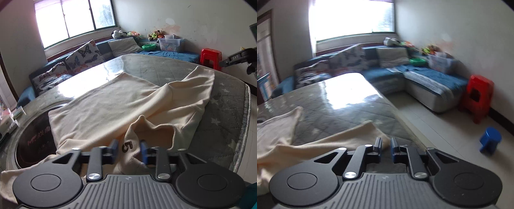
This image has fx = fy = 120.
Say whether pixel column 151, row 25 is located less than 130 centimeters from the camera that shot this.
nope

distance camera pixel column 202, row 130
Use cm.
Roughly 17.9 centimeters.

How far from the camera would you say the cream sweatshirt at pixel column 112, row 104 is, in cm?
I'd estimate 27.8 centimeters.

